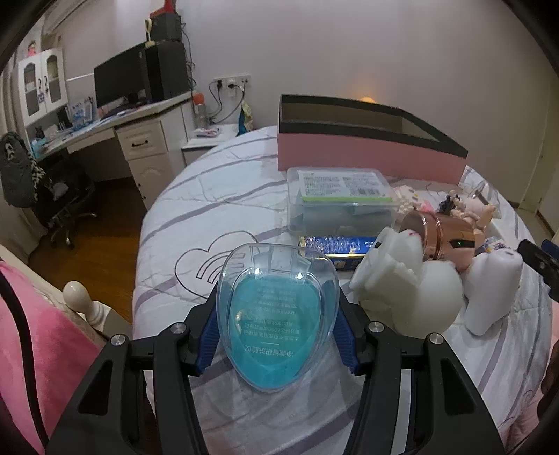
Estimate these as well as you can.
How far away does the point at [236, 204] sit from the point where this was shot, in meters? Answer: Roughly 0.187 m.
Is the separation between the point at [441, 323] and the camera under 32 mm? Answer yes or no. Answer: No.
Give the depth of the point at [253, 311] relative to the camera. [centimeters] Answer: Roughly 8.6 cm.
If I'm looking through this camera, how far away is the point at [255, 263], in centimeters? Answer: Roughly 9.7 cm.
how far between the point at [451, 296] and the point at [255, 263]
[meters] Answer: Roughly 0.104 m.
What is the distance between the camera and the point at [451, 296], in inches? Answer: Roughly 3.1 in.
